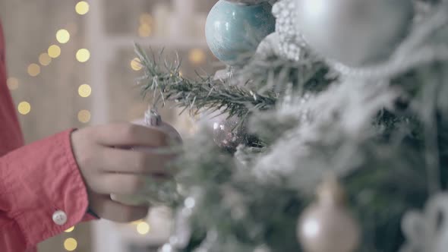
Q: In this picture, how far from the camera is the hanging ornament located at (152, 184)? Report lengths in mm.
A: 644 millimeters.
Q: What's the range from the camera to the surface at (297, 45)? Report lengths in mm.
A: 674 millimeters.
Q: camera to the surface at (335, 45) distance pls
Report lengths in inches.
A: 23.2 inches.
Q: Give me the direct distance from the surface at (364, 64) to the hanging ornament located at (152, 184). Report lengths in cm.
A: 18.3 centimeters.
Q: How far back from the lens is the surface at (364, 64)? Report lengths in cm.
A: 59.7 centimeters.
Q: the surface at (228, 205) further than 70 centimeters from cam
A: Nope.
